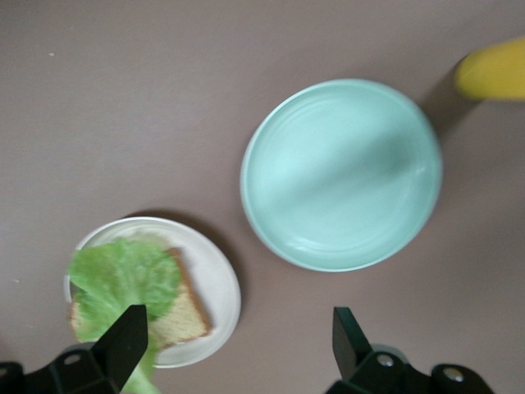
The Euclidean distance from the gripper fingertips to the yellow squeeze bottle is 27.9 cm.
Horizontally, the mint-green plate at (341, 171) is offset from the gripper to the right.
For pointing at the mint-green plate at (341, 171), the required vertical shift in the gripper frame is up.
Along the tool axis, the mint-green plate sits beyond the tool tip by 18.0 cm.
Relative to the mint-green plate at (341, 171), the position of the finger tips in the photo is lower.
